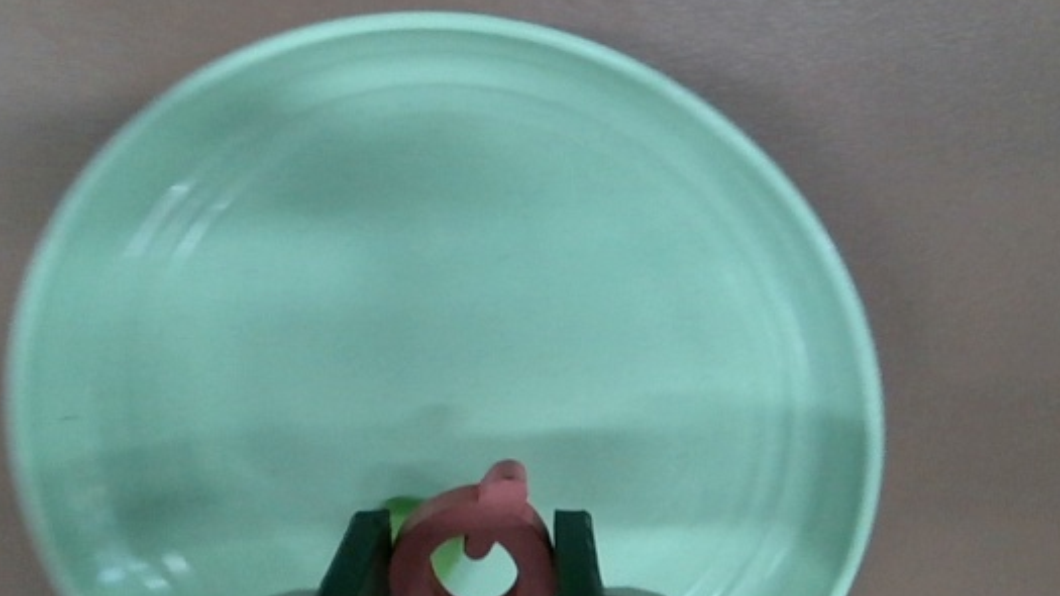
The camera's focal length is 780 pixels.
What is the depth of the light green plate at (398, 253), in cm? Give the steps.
Real size ≈ 18.5 cm
Edges: (14, 332), (864, 323)
Apparent size = √((864 - 14)² + (332 - 323)²) = 850 px
Depth = focal length × real size / apparent size = 780 × 18.5 / 850 = 17.0 cm
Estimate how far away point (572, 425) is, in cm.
19.4
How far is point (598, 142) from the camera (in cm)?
17.5
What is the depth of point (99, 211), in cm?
17.1
